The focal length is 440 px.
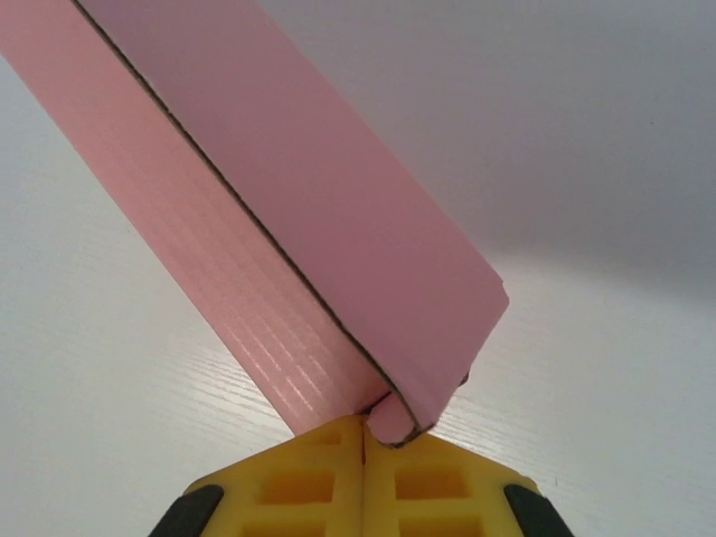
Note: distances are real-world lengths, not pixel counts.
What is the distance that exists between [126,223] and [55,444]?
0.128 meters

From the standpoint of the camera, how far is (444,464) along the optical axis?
0.232ft

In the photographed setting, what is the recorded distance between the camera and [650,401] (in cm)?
15.9

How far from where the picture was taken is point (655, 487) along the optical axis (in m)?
0.161

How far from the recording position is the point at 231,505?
0.194ft

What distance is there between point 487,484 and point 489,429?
11.9 centimetres

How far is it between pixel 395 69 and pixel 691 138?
0.111 m

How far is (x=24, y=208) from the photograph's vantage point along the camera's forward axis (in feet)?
0.727

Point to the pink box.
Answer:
(280, 213)

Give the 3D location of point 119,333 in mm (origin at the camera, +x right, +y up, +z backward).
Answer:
(-118, -33, -213)

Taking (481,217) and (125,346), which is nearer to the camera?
(481,217)

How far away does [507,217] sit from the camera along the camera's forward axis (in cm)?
16.9

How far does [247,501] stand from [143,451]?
0.190m

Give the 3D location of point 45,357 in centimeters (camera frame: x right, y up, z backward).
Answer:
(-16.4, -4.7, -22.6)

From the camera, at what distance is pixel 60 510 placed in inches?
9.14

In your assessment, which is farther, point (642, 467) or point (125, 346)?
point (125, 346)

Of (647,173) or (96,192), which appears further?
(96,192)

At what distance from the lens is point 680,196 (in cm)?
15.4
